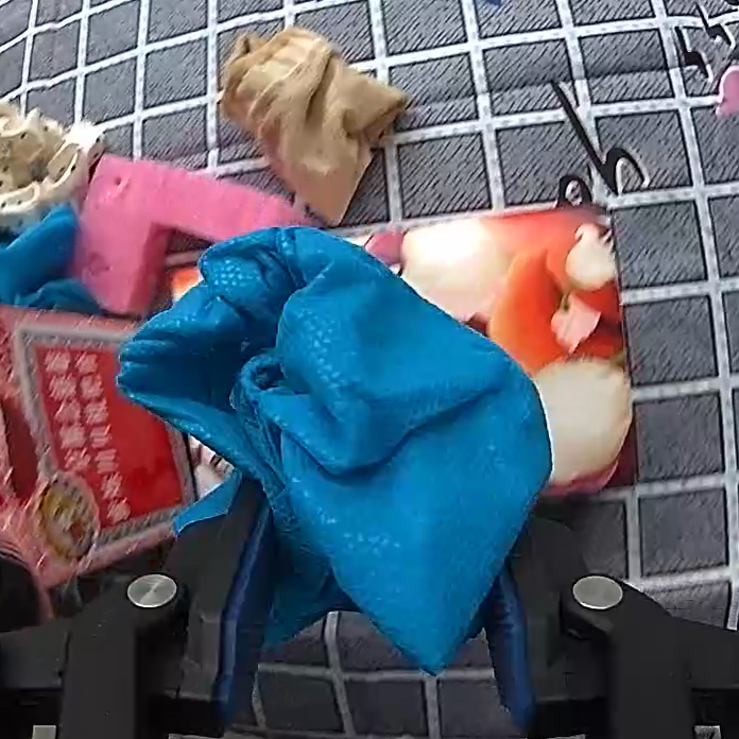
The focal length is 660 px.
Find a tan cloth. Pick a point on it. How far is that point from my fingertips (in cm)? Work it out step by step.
Where the fingertips would meet: pixel (380, 478), depth ≈ 12.9 cm
Tan cloth: pixel (312, 112), depth ≈ 24.4 cm
Forward = object depth − fingertip depth = 24.4 − 12.9 = 11.5 cm
Right of the fingertips ≈ -2.5 cm
Down from the fingertips ≈ -10.8 cm
Distance = √(forward² + right² + down²) = √(11.5² + (-2.5)² + (-10.8)²) = 16.0 cm
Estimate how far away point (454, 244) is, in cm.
20.3
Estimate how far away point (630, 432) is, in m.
0.19
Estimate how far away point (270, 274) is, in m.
0.10
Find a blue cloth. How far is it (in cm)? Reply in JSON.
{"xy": [389, 433], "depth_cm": 8.6}
